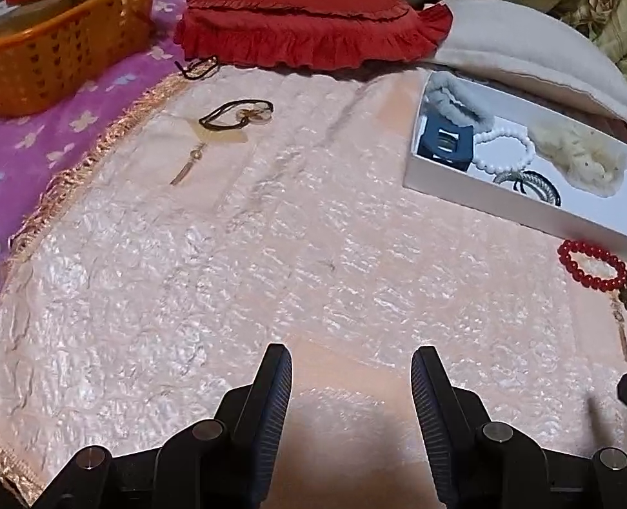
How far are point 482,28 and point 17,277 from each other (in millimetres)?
607

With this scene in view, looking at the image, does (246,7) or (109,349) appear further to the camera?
(246,7)

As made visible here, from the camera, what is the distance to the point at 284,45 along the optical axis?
0.421 m

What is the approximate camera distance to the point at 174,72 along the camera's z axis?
0.449 meters

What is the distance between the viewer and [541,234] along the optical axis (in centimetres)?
29.8

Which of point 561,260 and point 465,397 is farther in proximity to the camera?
point 561,260

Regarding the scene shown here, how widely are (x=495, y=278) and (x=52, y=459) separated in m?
0.304

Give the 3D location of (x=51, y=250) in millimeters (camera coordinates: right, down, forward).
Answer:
(-196, -4, 250)

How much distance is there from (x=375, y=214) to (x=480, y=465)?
239mm

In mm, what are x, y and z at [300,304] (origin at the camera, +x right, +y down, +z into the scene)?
(-8, 30, 238)

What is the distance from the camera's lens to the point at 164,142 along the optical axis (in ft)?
1.123

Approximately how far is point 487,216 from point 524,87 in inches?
12.62

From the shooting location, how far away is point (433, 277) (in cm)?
25.9

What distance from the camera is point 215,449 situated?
0.243ft

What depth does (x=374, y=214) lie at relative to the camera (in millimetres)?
293

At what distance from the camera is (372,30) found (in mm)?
423

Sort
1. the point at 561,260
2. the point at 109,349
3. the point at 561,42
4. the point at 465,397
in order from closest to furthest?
1. the point at 465,397
2. the point at 109,349
3. the point at 561,260
4. the point at 561,42

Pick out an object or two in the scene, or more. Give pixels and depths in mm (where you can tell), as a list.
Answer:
- orange basket [57,48]: 356 mm
- brown cord necklace [235,113]
